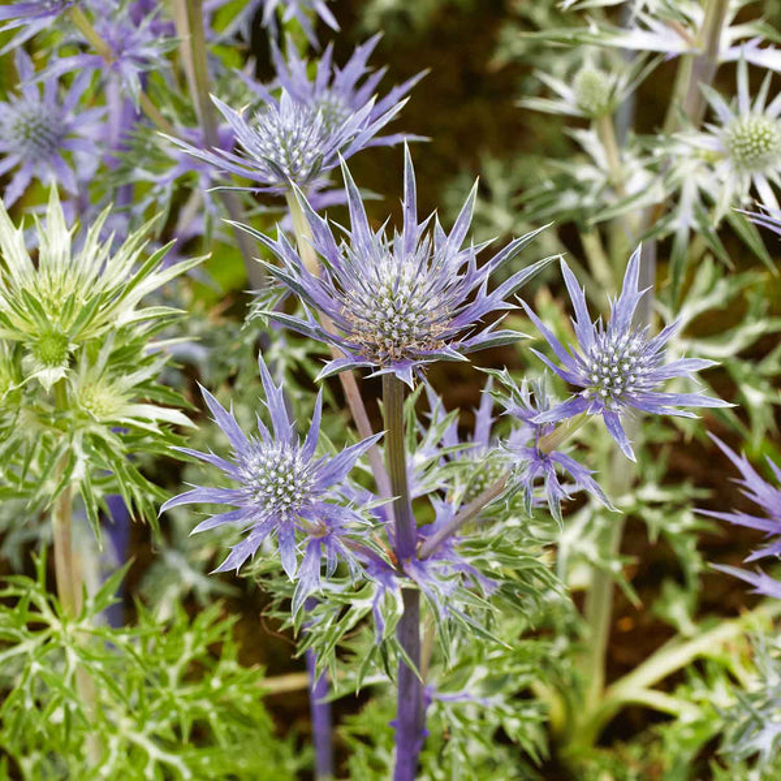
Prompt: Which object, the dense flower head cone at (x=396, y=288) or the blue-green stem at (x=410, y=596), has more distance to the camera?
Response: Out of the dense flower head cone at (x=396, y=288) and the blue-green stem at (x=410, y=596), the one further from the camera is the blue-green stem.

